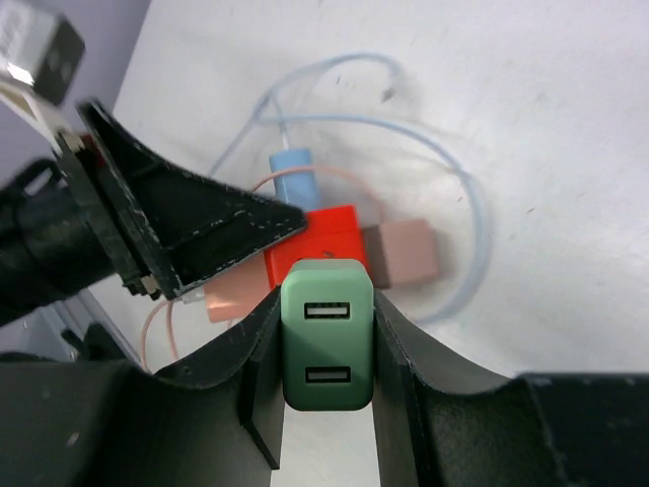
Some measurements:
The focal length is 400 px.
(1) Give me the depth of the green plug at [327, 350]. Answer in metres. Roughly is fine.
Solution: About 0.11 metres.
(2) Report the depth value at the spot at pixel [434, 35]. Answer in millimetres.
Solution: Depth: 285 millimetres.
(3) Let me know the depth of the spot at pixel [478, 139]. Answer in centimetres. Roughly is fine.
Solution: Depth: 26 centimetres.
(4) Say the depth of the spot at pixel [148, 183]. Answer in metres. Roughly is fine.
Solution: Estimated at 0.19 metres.
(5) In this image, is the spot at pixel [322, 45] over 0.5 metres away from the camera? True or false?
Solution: False
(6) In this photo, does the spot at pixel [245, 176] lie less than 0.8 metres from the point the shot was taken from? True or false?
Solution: True
